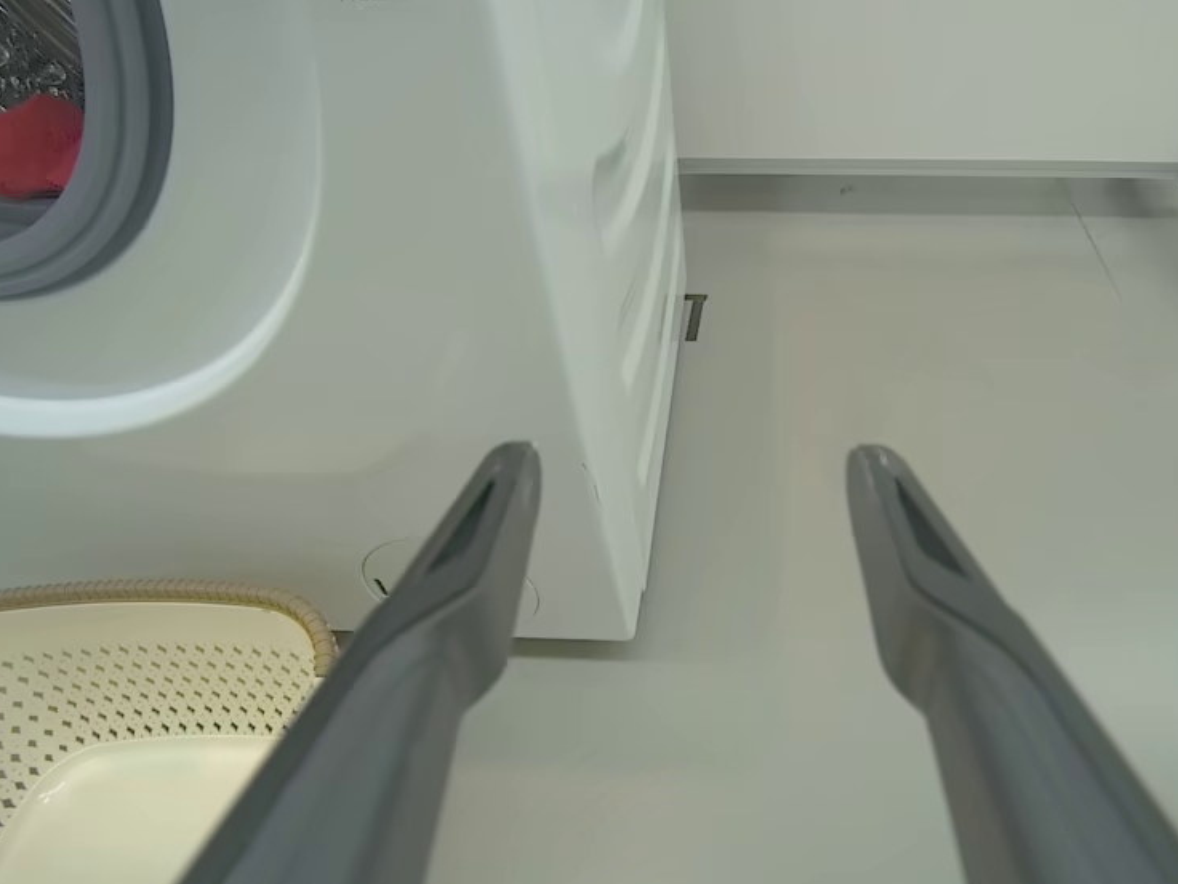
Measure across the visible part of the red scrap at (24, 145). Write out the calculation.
True span ≈ 5.4 cm
Edge pixels: (11, 198), (37, 95)
Apparent span = √((37 − 11)² + (198 − 95)²) = 106 px
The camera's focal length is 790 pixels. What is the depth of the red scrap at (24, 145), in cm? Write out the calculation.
Depth = focal length × true span ÷ apparent span = 790 × 5.4 ÷ 106 = 40.2 cm
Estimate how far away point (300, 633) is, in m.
0.409
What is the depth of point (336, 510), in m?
0.429
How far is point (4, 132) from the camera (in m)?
0.383
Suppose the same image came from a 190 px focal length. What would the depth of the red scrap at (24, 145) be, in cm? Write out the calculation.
Depth = focal length × true span ÷ apparent span = 190 × 5.4 ÷ 106 = 9.7 cm
